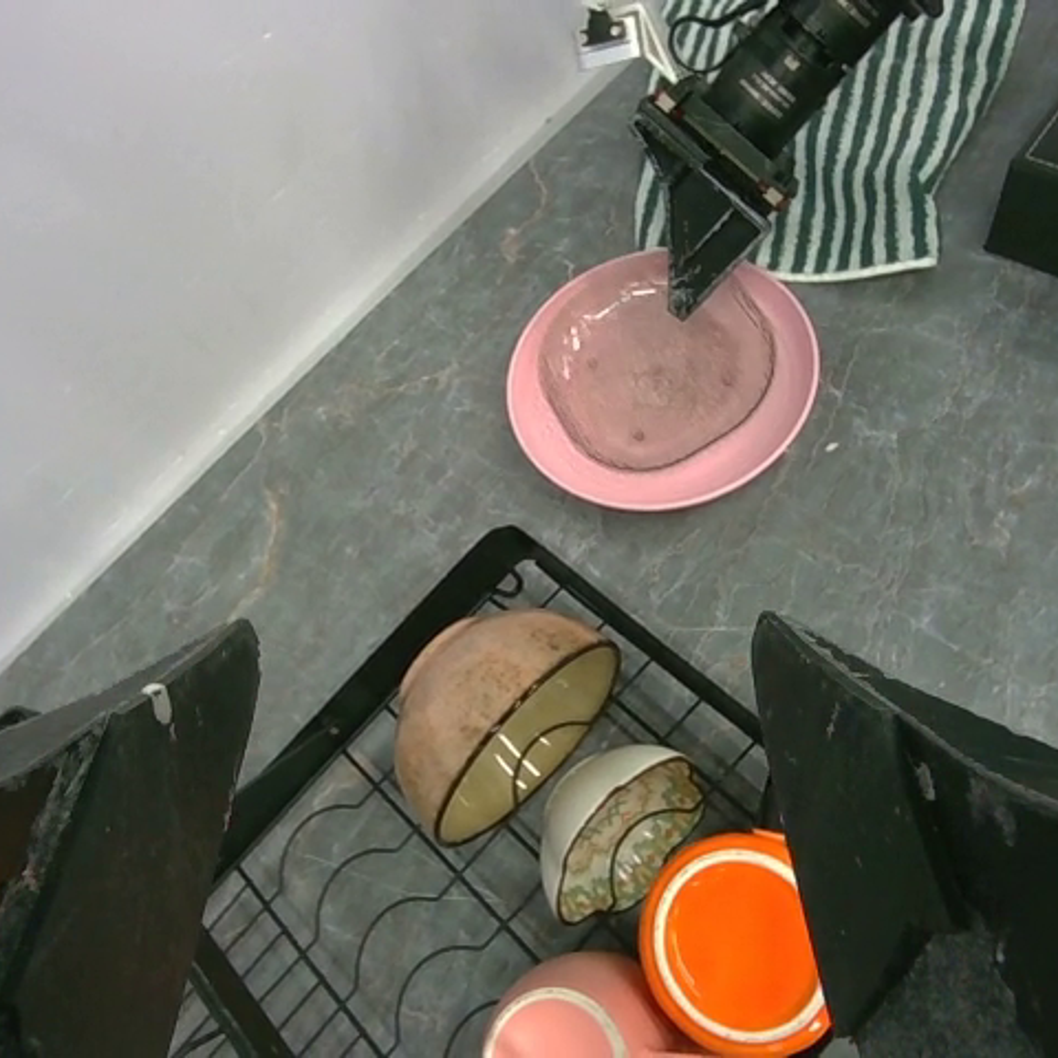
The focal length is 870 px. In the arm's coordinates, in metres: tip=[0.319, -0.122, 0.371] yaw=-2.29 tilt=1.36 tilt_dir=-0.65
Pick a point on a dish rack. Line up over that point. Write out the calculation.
Dish rack: pixel (355, 937)
Where the gripper would land: (691, 836)
Error right in the image ≈ -0.196 m
Error up in the image ≈ -0.035 m
Image right, in the arm's axes = (cos(yaw), sin(yaw)) = (cos(-2.29), sin(-2.29)) = (-0.659, -0.752)
Image up, in the arm's axes = (-sin(yaw), cos(yaw)) = (0.752, -0.659)
Move = error right × image right + error up × image up = -0.196 × (-0.659, -0.752) + (-0.035) × (0.752, -0.659) = (0.103, 0.170) m
Goal = tip + move = (0.319, -0.122) + (0.103, 0.170) = (0.422, 0.048) m
Distance to move = √(0.103² + 0.170²) = 0.199 m
Lined up before the move (within 0.02 m)? 0.199 ≥ 0.02, so no
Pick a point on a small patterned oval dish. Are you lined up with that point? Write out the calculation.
Small patterned oval dish: pixel (624, 805)
Where the gripper would land: (691, 836)
Error right in the image ≈ -0.033 m
Error up in the image ≈ 0.019 m
Image right, in the arm's axes = (cos(yaw), sin(yaw)) = (cos(-2.29), sin(-2.29)) = (-0.659, -0.752)
Image up, in the arm's axes = (-sin(yaw), cos(yaw)) = (0.752, -0.659)
Move = error right × image right + error up × image up = -0.033 × (-0.659, -0.752) + 0.019 × (0.752, -0.659) = (0.036, 0.012) m
Goal = tip + move = (0.319, -0.122) + (0.036, 0.012) = (0.355, -0.110) m
Distance to move = √(0.036² + 0.012²) = 0.038 m
Lined up (within 0.02 m)? 0.038 ≥ 0.02, so no
